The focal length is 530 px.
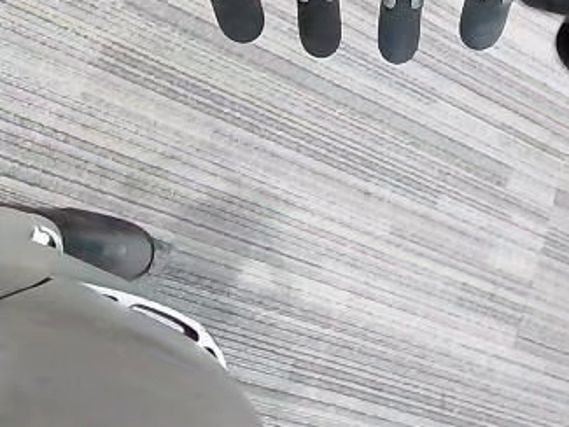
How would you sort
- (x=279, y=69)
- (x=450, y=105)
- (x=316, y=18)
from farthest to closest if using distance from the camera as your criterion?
(x=450, y=105)
(x=279, y=69)
(x=316, y=18)

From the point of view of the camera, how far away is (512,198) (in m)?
0.665

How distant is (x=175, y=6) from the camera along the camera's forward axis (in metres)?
0.572

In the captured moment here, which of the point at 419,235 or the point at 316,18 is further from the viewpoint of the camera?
the point at 419,235

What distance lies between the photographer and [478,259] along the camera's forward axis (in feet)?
2.152

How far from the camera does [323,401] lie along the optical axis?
61.7cm

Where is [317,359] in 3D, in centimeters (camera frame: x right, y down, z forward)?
(4.0, 16.4, 61.5)

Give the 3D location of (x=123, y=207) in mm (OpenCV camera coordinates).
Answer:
(-155, -7, 567)

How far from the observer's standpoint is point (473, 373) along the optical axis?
2.153ft

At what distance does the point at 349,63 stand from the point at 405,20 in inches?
18.19

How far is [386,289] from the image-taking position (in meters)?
0.629

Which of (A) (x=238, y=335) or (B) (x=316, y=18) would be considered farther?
(A) (x=238, y=335)

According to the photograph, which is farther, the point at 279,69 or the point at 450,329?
the point at 450,329

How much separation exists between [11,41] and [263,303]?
1.157ft

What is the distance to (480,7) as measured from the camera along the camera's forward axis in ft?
0.480

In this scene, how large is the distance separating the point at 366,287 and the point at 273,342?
4.72 inches

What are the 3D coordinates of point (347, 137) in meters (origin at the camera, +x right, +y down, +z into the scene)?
(0.074, -0.089, 0.614)

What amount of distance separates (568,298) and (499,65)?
1.086ft

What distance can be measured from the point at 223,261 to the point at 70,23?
27.8cm

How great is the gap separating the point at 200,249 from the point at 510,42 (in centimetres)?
47.1

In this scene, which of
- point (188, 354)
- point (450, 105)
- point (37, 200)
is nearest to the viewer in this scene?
point (188, 354)

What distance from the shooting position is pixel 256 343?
599 mm

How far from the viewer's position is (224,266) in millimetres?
589
